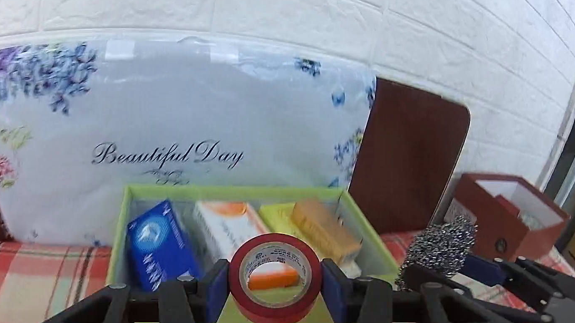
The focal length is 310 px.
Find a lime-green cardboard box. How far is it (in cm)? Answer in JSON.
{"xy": [376, 262], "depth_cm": 32.9}
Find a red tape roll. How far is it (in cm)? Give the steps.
Pixel: (269, 247)
Opposite edges: (229, 285), (321, 275)
Size in pixels = √((321 − 229)² + (285 − 275)²) = 93 px
Physical size ≈ 4.2 cm
Depth = focal length × physical size / size in pixels = 310 × 4.2 / 93 = 14.0 cm
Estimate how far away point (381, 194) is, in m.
0.45
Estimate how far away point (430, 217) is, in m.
0.52
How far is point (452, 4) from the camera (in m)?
0.33
